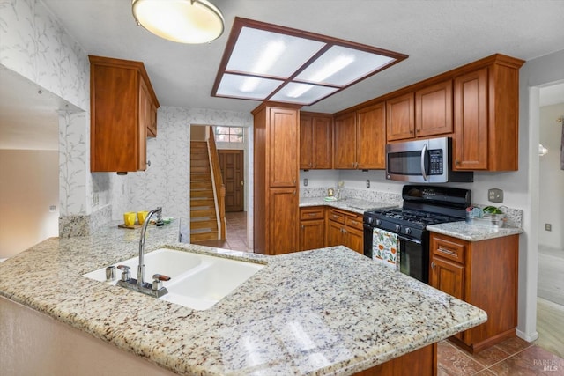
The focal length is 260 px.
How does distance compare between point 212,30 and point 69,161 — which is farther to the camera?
point 69,161

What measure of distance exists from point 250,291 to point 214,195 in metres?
5.28

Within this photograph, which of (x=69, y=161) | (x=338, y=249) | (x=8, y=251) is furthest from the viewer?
(x=8, y=251)

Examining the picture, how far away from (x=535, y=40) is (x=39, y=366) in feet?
11.4

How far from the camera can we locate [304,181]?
4461 millimetres

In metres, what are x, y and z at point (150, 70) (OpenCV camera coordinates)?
(-1.20, -1.08, 2.41)

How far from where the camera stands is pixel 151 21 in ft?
4.17

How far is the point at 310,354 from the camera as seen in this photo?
2.18 ft

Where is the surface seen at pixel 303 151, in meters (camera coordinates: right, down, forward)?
(0.34, -0.56, 4.11)

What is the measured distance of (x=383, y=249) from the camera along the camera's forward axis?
2.84 m

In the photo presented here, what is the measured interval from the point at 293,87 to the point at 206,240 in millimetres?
3384

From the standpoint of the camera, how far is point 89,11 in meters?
1.53

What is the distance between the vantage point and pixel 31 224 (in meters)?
5.11

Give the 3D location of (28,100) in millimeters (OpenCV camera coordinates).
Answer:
(-1734, -597, 1806)

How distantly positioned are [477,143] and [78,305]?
9.45ft

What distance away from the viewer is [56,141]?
4023 millimetres

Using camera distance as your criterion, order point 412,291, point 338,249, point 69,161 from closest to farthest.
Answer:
point 412,291, point 338,249, point 69,161

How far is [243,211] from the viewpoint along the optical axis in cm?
880

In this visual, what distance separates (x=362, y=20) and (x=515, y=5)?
0.83 meters

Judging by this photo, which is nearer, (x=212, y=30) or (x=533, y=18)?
(x=212, y=30)

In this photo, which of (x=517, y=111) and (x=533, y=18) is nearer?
(x=533, y=18)

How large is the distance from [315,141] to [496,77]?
2.38 meters

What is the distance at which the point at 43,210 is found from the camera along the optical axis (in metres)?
5.12
